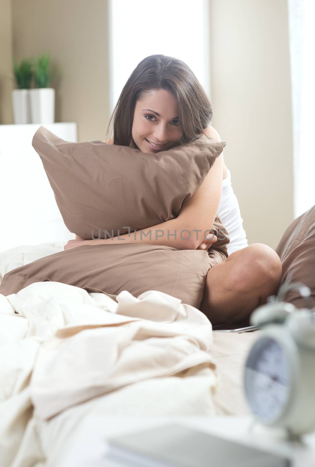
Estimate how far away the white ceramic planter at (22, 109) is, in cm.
364.6
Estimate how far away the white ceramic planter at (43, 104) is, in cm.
359.4
